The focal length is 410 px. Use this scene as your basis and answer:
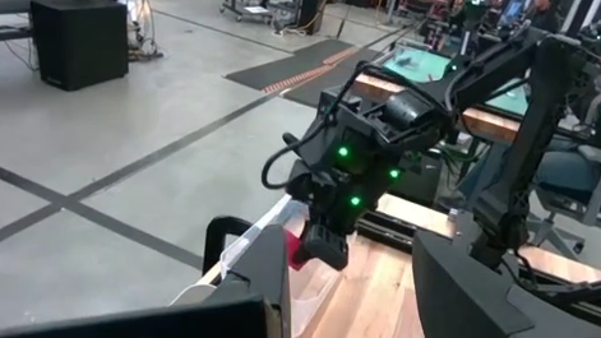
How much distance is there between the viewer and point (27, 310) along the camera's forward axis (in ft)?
5.14

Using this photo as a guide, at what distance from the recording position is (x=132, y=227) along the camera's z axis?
6.665ft

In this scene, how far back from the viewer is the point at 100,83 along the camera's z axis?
346.7 cm

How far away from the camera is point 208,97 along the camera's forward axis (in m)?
3.58

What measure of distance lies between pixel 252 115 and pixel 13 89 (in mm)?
1640

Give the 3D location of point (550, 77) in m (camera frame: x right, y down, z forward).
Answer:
(0.324, -0.120, 0.505)

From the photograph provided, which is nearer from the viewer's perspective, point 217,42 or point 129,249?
point 129,249

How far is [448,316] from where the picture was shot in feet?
0.26

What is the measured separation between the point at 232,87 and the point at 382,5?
2.53m

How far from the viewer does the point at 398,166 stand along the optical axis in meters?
0.49

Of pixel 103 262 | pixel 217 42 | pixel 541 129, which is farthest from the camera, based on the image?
pixel 217 42

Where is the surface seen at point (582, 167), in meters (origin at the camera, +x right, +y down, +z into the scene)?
(1.076, -0.006, 1.464)

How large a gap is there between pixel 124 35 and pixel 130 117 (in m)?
0.91

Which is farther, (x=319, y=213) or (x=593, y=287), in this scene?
(x=593, y=287)

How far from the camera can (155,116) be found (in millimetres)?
3108

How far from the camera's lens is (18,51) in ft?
12.28

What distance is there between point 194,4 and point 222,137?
3.57 meters

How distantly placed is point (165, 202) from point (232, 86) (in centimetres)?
191.9

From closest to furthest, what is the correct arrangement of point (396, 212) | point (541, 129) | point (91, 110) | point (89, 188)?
point (541, 129) < point (396, 212) < point (89, 188) < point (91, 110)

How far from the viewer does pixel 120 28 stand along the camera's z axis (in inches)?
136.47

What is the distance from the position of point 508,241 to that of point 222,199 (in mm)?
1844

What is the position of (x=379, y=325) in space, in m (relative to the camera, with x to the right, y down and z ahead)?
(0.116, 0.230, 0.588)
